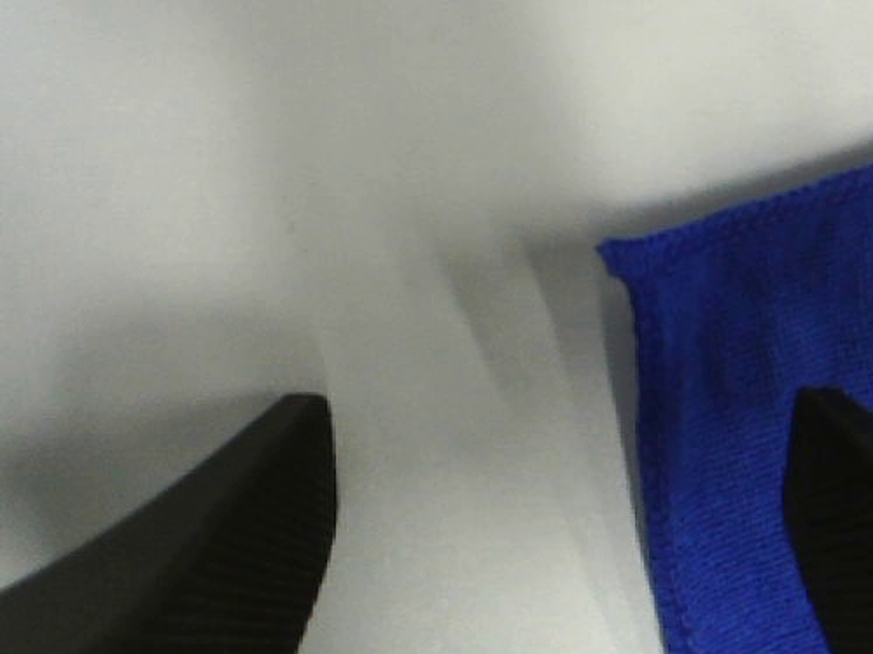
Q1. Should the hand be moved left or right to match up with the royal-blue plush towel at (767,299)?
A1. right

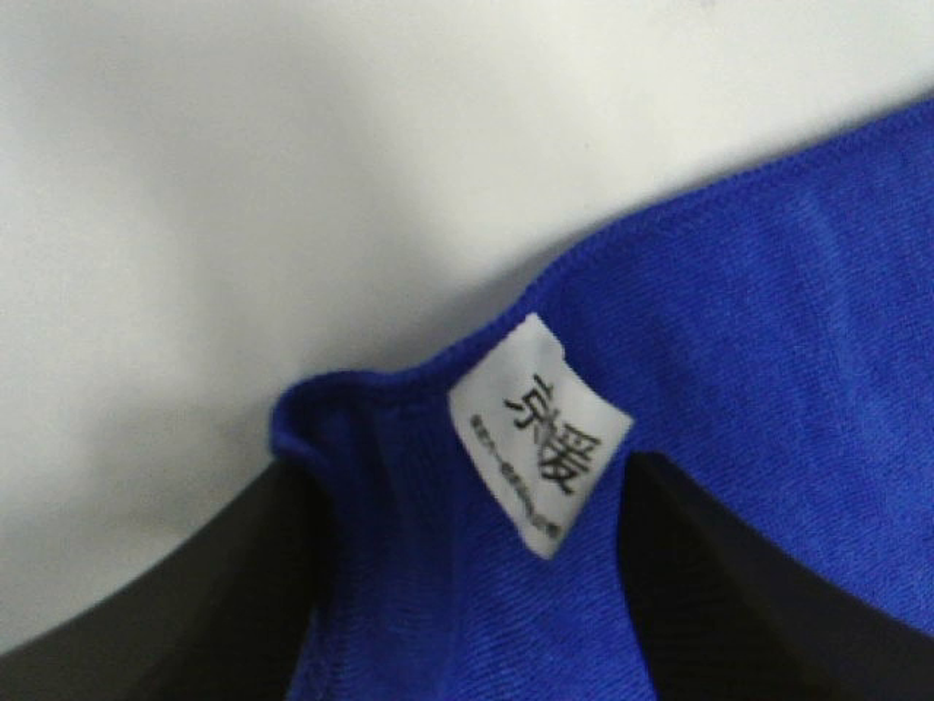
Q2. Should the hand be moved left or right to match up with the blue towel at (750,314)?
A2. right

